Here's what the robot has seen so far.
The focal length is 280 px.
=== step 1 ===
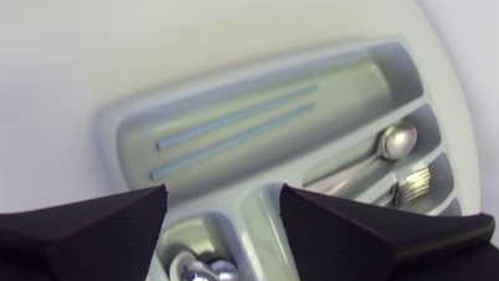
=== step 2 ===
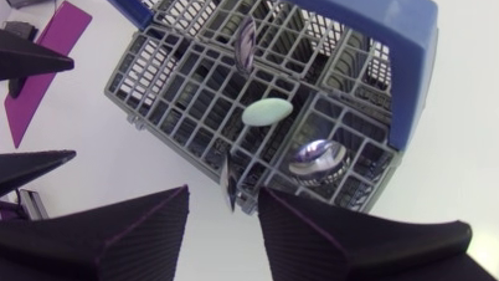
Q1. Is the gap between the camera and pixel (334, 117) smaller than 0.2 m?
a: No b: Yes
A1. b

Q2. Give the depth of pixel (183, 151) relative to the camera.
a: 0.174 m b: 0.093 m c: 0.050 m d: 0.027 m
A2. a

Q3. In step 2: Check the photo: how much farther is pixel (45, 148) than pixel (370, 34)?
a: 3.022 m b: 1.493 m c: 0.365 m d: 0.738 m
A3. c

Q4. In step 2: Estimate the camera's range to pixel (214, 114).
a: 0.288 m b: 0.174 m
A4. b

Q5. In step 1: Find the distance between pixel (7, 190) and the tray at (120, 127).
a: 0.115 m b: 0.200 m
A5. a

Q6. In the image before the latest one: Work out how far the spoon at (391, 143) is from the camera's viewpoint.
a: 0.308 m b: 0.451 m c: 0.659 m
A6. a

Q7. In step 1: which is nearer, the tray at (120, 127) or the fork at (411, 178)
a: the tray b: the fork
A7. a

